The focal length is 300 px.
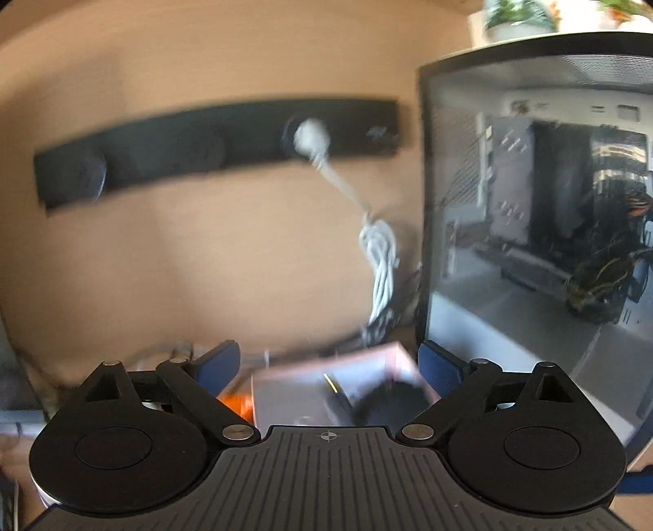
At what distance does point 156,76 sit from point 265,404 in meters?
0.425

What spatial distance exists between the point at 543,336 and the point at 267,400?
0.998 ft

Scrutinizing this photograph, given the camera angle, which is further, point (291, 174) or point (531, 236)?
point (291, 174)

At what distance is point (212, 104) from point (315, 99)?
0.131 m

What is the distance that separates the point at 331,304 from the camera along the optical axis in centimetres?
46.7

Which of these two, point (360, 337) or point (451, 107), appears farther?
point (360, 337)

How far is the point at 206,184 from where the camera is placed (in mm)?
356

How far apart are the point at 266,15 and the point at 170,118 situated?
0.195 meters

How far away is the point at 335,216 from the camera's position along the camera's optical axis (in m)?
0.429

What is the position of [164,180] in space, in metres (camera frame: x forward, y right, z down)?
(0.334, -0.206, -0.113)

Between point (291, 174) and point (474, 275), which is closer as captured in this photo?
point (474, 275)

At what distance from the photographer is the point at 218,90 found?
0.318 meters

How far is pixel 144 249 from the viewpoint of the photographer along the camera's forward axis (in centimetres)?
35.0

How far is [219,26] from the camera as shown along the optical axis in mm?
287

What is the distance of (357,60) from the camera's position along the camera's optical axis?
0.363m

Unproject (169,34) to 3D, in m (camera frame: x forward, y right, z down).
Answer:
(0.268, -0.205, -0.306)

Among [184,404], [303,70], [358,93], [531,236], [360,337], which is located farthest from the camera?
[360,337]

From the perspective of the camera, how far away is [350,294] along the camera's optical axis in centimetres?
47.4

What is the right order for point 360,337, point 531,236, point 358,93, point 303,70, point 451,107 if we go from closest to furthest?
point 531,236 < point 451,107 < point 303,70 < point 358,93 < point 360,337

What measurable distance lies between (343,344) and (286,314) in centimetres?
9.8

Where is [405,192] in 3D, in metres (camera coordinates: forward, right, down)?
(0.450, 0.119, -0.120)

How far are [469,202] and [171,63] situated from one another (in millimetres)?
400

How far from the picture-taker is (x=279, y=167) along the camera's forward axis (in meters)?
0.381
